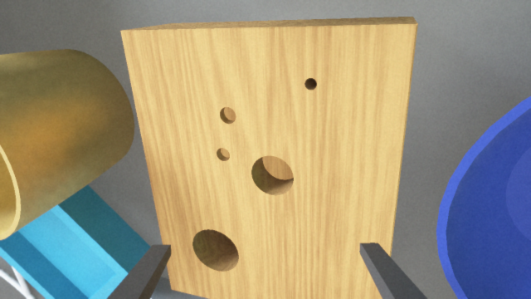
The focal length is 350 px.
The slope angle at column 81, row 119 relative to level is 88°.
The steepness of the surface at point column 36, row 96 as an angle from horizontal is 89°.
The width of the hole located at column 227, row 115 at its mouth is 7mm.
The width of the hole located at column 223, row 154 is 6mm.
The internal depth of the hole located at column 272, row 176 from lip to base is 13mm.
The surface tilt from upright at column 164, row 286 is 0°.
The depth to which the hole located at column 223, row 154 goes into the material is 4mm.
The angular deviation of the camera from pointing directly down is 30°.
